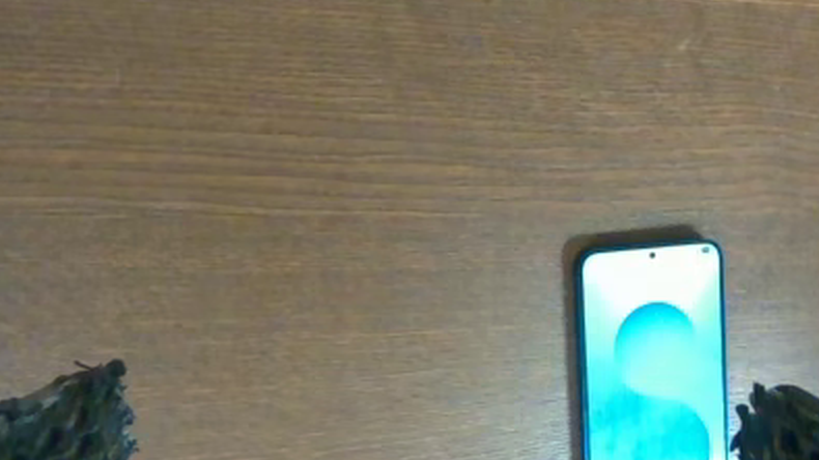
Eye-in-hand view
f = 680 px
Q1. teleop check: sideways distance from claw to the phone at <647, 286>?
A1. Best guess: 95 millimeters right.

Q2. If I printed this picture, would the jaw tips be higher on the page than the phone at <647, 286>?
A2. No.

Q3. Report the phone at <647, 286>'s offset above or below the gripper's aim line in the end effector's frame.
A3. The gripper should go 116 millimeters down.

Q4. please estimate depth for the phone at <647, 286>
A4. 322 millimeters or so.

